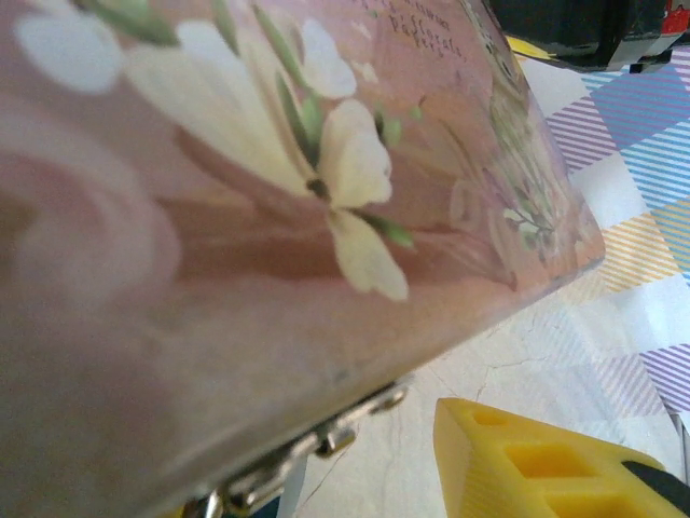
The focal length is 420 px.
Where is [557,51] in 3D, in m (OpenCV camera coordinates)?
(0.077, -0.073, 0.147)

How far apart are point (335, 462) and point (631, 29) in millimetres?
158

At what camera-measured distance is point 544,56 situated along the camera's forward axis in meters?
0.156

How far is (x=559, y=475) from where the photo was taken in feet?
0.228

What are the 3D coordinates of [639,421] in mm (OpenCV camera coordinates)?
(295, 158, 411)

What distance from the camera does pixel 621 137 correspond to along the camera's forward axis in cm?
55.6

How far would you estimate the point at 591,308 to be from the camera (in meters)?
0.443

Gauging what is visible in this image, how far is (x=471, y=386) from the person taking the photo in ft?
0.681

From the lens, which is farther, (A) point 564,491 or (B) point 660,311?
(B) point 660,311

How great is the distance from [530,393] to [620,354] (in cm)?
27.8

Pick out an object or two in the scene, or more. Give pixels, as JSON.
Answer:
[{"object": "small metal fitting", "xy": [323, 437]}]

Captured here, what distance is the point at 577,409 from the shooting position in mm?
302

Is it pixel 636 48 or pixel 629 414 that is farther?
pixel 629 414

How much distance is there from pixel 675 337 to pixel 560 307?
0.326m

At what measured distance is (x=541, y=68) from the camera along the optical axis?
600 mm

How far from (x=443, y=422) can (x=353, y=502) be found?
6.4 cm

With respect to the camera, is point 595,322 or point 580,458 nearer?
point 580,458

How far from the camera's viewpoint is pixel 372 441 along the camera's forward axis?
0.146 metres
